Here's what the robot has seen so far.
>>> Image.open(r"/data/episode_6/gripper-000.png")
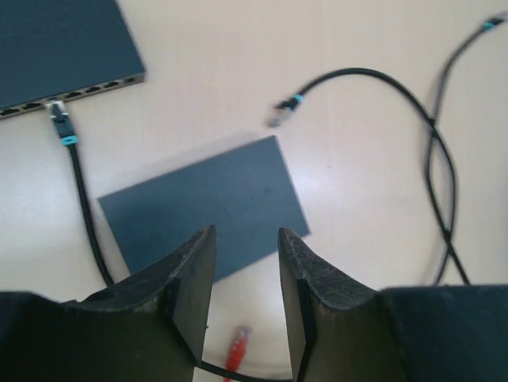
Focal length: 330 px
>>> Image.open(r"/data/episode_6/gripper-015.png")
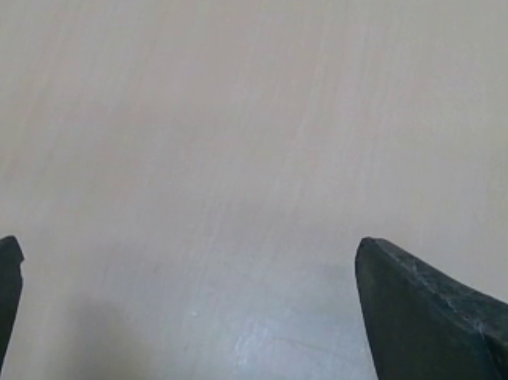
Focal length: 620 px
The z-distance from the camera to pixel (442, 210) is one hundred sixty-nine millimetres.
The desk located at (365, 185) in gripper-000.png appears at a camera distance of three hundred sixty-seven millimetres.
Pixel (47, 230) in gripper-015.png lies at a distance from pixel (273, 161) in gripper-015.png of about seventy-three millimetres.
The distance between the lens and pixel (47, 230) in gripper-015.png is one hundred eighty-nine millimetres.
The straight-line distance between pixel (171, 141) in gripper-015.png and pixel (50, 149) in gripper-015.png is forty-three millimetres.
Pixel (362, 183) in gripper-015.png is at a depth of one hundred seventy-six millimetres.
